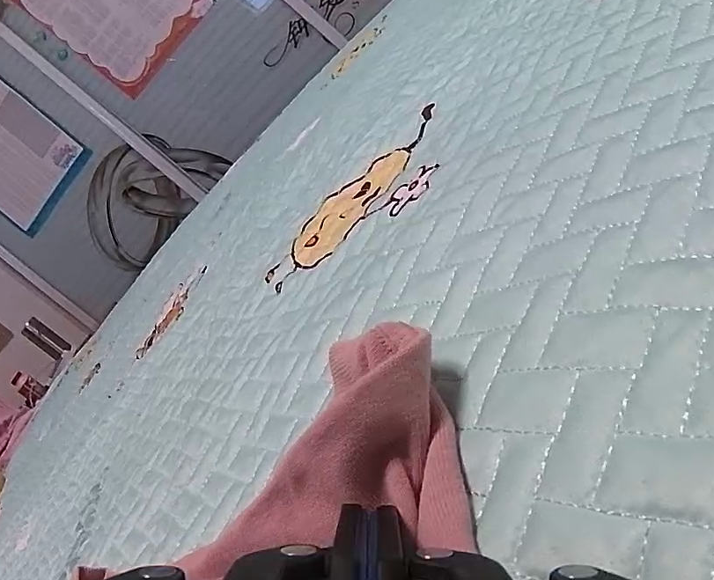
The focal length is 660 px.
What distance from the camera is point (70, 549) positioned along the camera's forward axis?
1.272 feet

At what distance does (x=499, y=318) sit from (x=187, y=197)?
2.091 meters

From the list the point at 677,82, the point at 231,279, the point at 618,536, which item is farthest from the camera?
the point at 231,279

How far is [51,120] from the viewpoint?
2.002m

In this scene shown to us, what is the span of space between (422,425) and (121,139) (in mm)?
2133

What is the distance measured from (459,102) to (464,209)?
0.127 metres

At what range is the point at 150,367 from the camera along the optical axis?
519 mm

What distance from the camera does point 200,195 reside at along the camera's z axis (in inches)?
84.30

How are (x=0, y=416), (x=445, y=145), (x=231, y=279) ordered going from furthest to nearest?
1. (x=0, y=416)
2. (x=231, y=279)
3. (x=445, y=145)

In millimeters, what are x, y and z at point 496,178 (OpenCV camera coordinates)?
(51, -42, 236)

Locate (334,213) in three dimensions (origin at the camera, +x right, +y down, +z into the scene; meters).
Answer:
(-0.013, -0.045, 0.384)

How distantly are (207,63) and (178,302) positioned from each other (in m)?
1.520

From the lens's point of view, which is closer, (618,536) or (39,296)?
(618,536)

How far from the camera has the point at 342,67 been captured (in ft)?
2.781

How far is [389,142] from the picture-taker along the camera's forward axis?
1.285 ft

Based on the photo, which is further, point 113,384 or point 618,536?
point 113,384

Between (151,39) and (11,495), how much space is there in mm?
1504

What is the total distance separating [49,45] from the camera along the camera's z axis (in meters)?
1.891

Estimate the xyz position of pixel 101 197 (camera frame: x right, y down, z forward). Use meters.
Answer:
(-0.876, -0.334, 2.132)

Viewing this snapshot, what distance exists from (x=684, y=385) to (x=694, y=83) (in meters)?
0.110

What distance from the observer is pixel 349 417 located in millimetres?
150

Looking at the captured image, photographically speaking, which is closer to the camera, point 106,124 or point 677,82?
point 677,82

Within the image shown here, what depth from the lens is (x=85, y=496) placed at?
440 millimetres
